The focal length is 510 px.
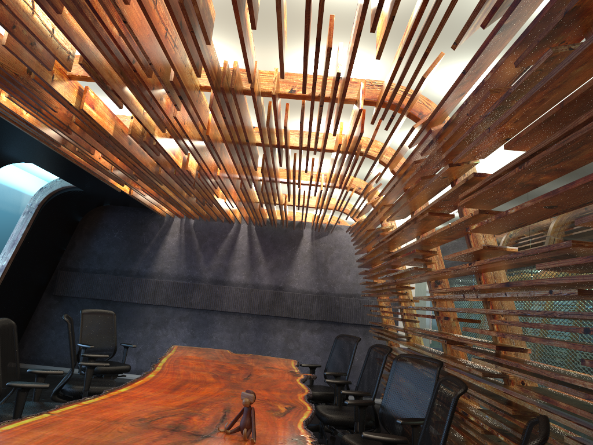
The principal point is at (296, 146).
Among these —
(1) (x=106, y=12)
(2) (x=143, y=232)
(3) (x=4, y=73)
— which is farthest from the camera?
(2) (x=143, y=232)

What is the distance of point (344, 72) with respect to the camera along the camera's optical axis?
331 cm

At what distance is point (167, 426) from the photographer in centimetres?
295

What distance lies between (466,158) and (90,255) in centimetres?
855

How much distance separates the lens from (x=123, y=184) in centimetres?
716

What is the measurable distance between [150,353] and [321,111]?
7370 mm

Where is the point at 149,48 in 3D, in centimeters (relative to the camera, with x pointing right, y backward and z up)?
(-90, -310, 60)

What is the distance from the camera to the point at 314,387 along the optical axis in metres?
6.33

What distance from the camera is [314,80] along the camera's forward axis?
10.6ft

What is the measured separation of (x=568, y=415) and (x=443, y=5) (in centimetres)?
246

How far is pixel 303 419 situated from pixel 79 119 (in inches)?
119

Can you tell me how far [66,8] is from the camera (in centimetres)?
264

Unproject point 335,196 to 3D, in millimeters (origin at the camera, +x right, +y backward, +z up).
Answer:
(736, -9706, -963)

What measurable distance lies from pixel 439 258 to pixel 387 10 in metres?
3.07

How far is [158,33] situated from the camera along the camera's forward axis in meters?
2.80

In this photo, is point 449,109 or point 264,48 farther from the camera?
point 264,48

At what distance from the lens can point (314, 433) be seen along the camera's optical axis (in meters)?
6.46

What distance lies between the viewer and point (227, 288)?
954 cm

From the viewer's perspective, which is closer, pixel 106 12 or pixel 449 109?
pixel 106 12

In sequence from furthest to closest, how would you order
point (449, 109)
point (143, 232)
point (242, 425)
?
point (143, 232) → point (449, 109) → point (242, 425)

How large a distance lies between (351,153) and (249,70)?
1.84 m

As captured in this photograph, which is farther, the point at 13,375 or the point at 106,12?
the point at 13,375

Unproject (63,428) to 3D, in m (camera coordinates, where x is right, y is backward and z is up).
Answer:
(-1.24, -2.70, -1.50)
